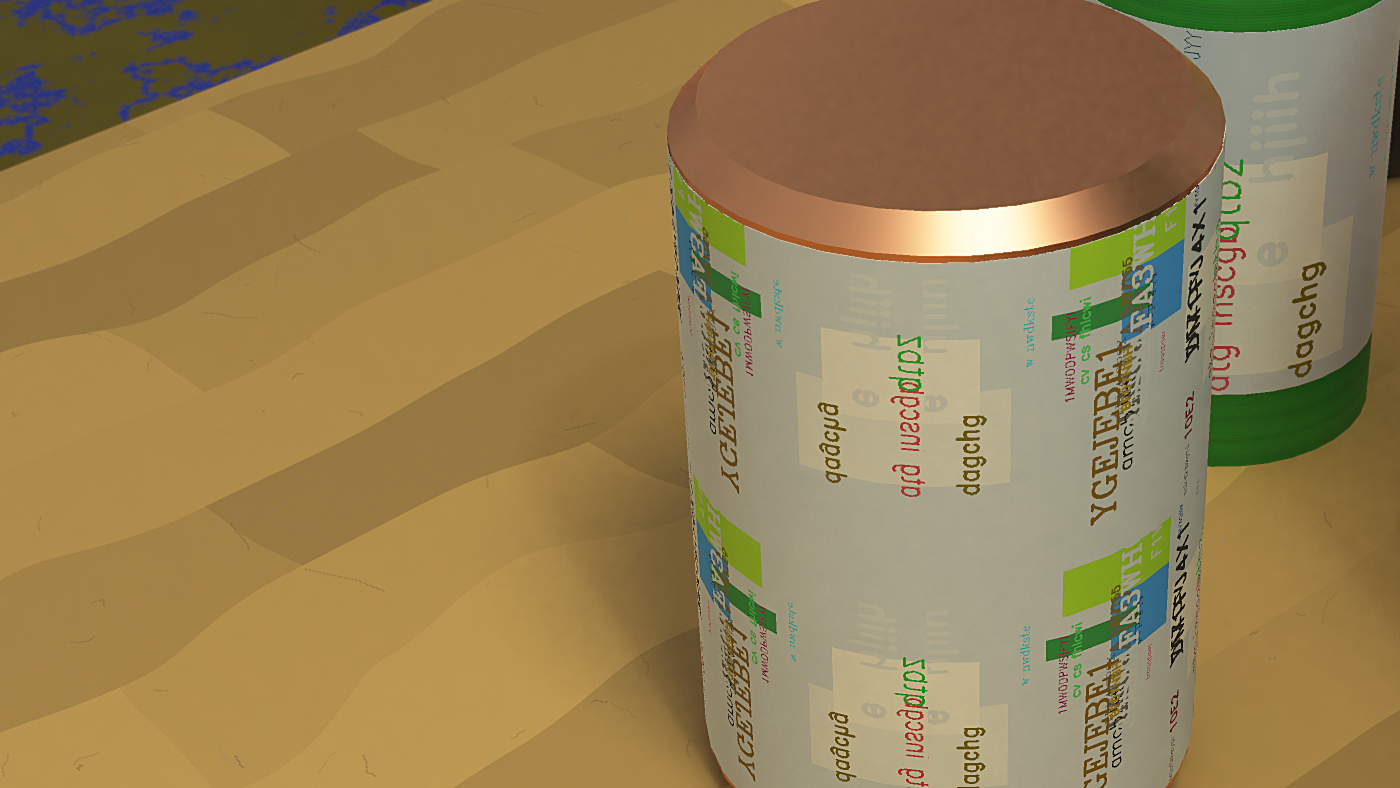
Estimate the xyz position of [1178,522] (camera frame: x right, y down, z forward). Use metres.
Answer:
(0.066, 0.018, 0.383)

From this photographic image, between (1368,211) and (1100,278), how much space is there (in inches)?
5.38

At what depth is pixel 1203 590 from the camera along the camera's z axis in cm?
45.6

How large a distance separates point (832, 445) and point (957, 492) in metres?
0.017

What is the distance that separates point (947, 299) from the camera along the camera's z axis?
13.60 inches

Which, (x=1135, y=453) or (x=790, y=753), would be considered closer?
(x=1135, y=453)

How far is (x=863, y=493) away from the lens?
1.195 ft

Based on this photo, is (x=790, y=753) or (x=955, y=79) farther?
(x=790, y=753)

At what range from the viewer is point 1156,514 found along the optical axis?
0.377 m

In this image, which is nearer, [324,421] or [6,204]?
[324,421]

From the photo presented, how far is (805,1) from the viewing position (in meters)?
0.651

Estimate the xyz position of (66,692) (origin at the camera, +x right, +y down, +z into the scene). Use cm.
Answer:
(-10.2, 4.8, 45.0)

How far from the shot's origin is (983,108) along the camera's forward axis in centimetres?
36.5

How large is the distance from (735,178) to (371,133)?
26.4 cm

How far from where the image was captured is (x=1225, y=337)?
47.1 cm

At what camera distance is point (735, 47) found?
0.384 meters

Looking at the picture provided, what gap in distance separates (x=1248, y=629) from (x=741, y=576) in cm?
10.2

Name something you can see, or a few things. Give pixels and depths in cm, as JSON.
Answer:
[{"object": "can", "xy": [947, 392], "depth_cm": 35.3}]
